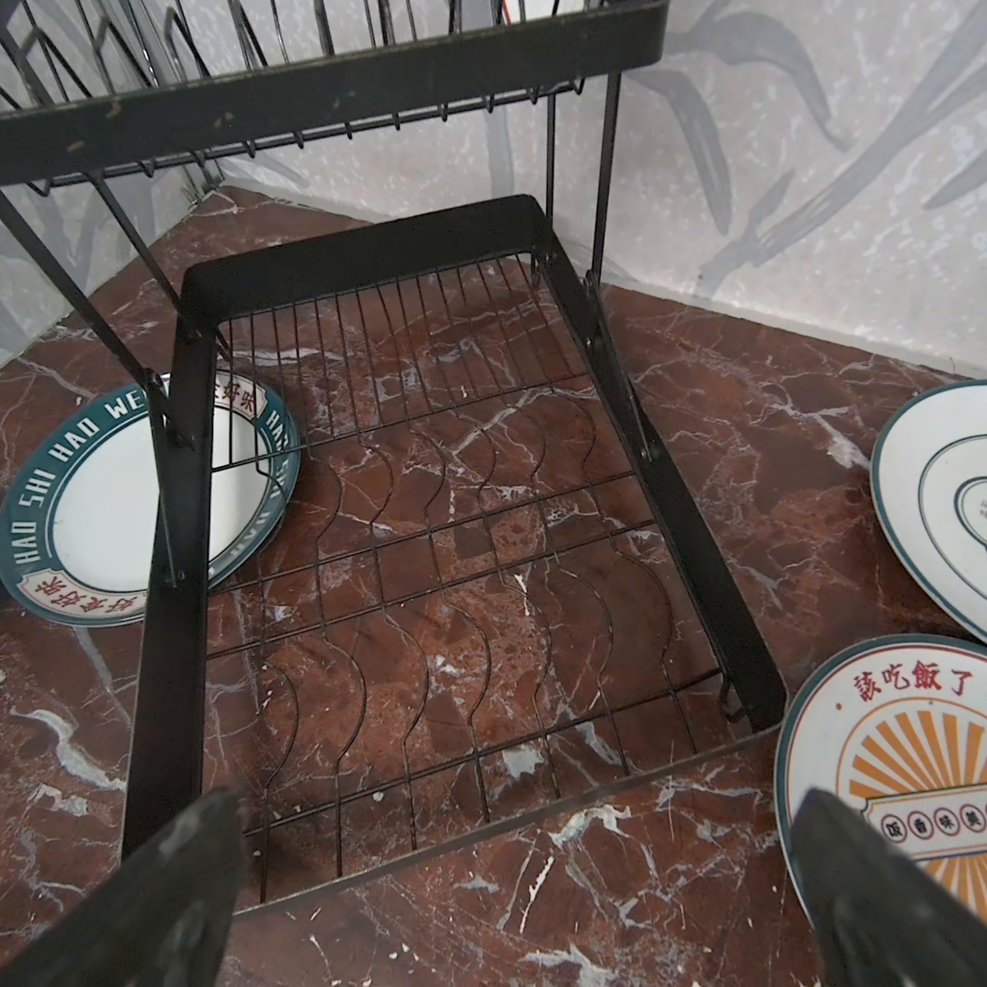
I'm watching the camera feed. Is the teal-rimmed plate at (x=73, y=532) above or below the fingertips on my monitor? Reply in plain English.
In the photo, the teal-rimmed plate at (x=73, y=532) is above the fingertips.
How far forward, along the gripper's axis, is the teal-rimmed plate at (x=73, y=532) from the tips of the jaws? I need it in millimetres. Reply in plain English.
Looking down the gripper's axis, the fingertips are behind the teal-rimmed plate at (x=73, y=532) by 271 mm.
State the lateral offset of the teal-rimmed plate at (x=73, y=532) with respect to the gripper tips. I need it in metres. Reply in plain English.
The side offset from the fingertips to the teal-rimmed plate at (x=73, y=532) works out to 0.31 m to the left.
